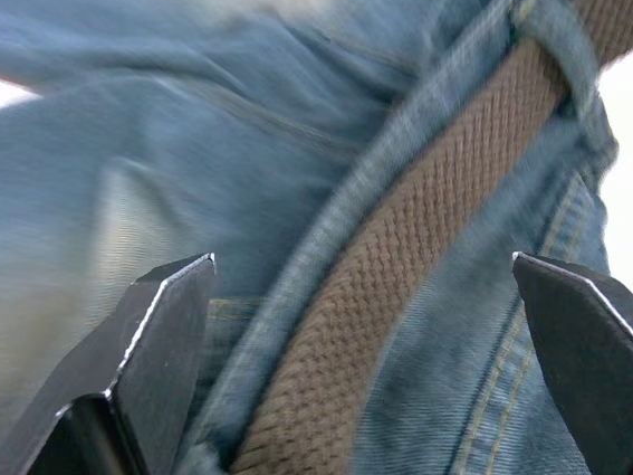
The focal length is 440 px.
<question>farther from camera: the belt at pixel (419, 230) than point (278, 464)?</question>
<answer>Yes.</answer>
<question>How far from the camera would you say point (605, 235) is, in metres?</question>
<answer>0.166 metres.</answer>
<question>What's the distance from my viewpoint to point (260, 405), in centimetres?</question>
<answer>10.0 centimetres.</answer>
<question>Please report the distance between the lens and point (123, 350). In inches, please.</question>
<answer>2.5 inches.</answer>
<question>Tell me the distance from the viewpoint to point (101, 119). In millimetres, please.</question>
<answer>151 millimetres.</answer>
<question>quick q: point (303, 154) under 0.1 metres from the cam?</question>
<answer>No.</answer>
